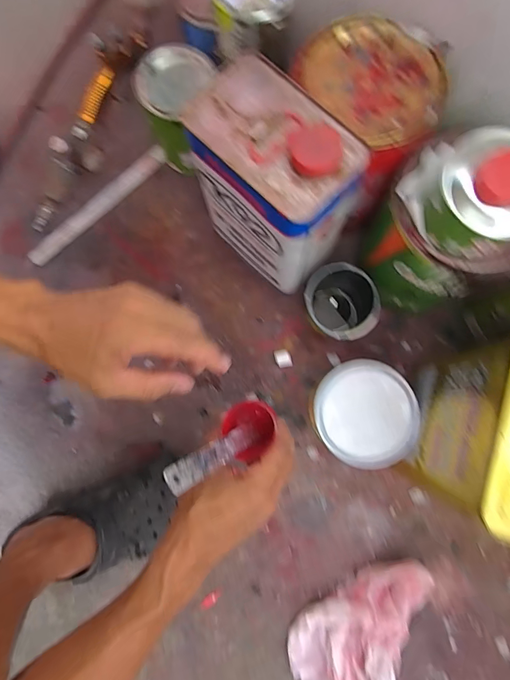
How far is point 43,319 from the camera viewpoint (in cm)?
28.6

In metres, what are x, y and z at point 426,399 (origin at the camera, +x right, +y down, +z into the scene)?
(0.211, 0.073, 0.469)

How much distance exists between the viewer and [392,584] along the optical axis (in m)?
0.49

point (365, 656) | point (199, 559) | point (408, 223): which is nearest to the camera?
point (199, 559)

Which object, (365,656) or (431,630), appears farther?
(431,630)

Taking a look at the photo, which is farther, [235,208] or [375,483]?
[375,483]

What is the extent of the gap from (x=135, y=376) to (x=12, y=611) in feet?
0.74

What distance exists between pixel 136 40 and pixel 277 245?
444 mm

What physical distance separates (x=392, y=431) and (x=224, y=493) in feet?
0.77

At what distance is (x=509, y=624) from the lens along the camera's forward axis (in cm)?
51.6

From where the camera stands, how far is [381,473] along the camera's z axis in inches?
21.25

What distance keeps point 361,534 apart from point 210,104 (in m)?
0.56

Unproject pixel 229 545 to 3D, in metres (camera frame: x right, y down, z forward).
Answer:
(-0.023, 0.186, 0.346)

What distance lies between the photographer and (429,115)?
394mm

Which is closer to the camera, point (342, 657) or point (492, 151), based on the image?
point (492, 151)

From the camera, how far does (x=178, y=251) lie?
0.61 m

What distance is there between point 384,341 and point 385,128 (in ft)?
0.96

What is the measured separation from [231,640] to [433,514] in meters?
0.33

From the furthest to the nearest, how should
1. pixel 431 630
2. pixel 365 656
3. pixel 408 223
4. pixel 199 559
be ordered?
1. pixel 431 630
2. pixel 365 656
3. pixel 408 223
4. pixel 199 559

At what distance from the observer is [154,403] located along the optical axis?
0.57 meters

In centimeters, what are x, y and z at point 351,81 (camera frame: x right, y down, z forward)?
(10.4, -28.1, 41.0)

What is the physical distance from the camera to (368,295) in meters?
0.56

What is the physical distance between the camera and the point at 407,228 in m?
0.40
